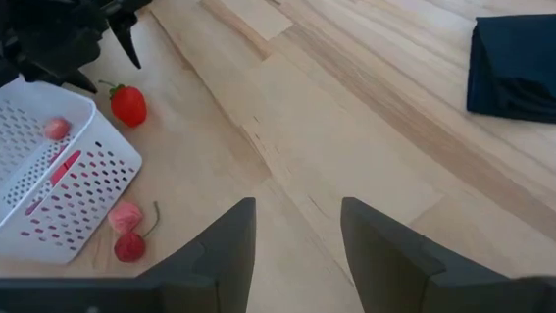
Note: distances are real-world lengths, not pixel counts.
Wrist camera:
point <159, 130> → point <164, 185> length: 7.8 cm
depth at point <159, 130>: 36.3 cm
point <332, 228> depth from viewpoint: 25.1 cm
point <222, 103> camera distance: 35.8 cm
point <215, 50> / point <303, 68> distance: 13.3 cm
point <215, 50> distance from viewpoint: 41.3 cm
